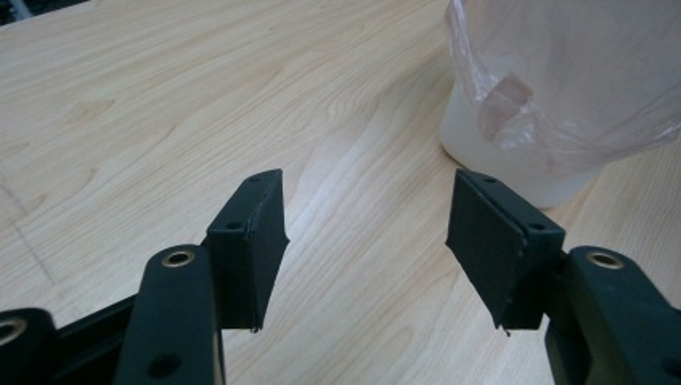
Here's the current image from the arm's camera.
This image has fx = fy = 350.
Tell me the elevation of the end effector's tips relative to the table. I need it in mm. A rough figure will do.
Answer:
To bring its tips level with the table, the hand must descend 105mm.
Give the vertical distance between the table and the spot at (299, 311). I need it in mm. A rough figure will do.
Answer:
Relative to the table, the height of the spot at (299, 311) is 0mm.
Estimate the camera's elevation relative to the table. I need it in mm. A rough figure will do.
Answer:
The camera is 195mm above the table.
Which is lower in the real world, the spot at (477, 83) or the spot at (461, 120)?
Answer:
The one that's lower is the spot at (461, 120).
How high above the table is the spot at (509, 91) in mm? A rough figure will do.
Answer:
Relative to the table, the height of the spot at (509, 91) is 97mm.
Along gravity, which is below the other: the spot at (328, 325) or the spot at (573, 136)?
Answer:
The one that's lower is the spot at (328, 325).
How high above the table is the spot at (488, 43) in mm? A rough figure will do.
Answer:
Measured up from the table, the spot at (488, 43) is at 103mm.
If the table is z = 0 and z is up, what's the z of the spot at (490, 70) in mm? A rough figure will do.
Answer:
The spot at (490, 70) is 94mm above the table.
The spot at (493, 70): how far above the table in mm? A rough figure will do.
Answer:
The spot at (493, 70) is 94mm above the table.
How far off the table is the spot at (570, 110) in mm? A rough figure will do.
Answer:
Relative to the table, the height of the spot at (570, 110) is 91mm.
